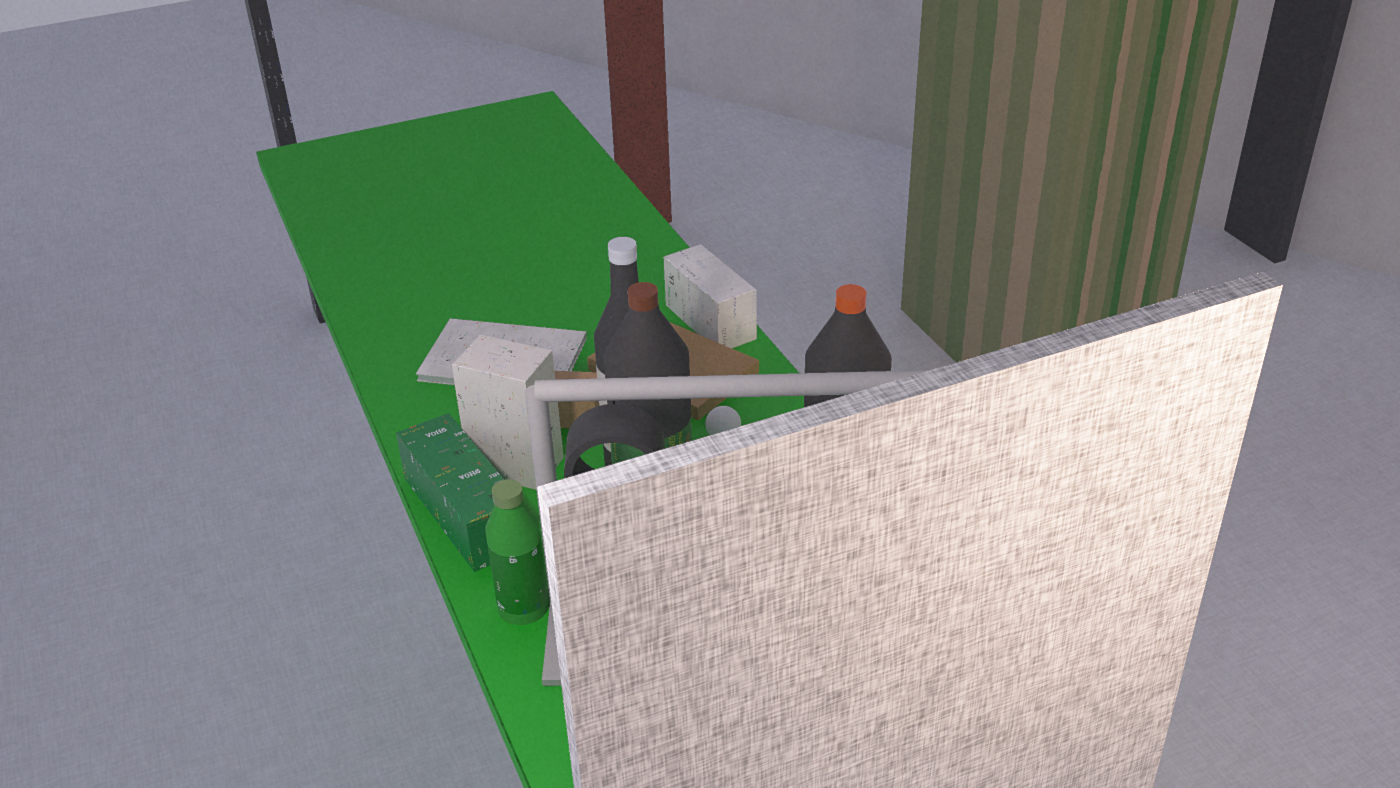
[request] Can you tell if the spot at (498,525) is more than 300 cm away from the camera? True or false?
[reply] false
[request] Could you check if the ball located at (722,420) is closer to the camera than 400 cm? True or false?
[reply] true
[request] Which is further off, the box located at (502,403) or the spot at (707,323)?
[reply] the spot at (707,323)
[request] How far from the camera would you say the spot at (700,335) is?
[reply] 186 cm
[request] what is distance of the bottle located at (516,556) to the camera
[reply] 142 cm
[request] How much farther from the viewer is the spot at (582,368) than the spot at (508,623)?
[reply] 36 cm
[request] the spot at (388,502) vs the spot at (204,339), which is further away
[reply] the spot at (204,339)
